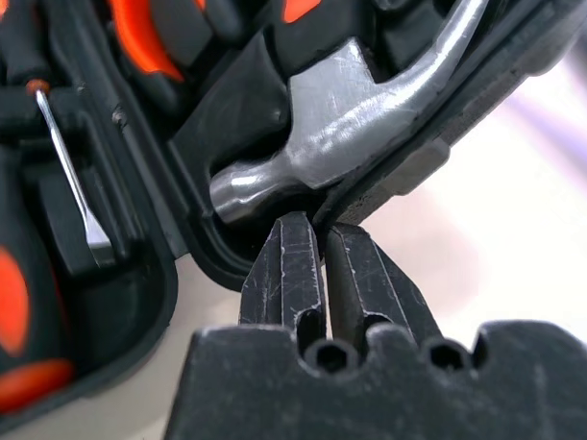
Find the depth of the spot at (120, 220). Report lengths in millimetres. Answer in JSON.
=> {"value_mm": 140}
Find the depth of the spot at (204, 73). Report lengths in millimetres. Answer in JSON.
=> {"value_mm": 141}
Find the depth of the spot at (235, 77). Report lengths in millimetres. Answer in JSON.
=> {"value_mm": 111}
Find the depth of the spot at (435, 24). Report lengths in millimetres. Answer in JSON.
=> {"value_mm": 85}
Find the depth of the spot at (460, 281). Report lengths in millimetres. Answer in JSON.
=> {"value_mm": 188}
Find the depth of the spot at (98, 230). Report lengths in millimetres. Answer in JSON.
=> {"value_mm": 137}
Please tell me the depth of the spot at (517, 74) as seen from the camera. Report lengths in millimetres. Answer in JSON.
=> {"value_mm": 77}
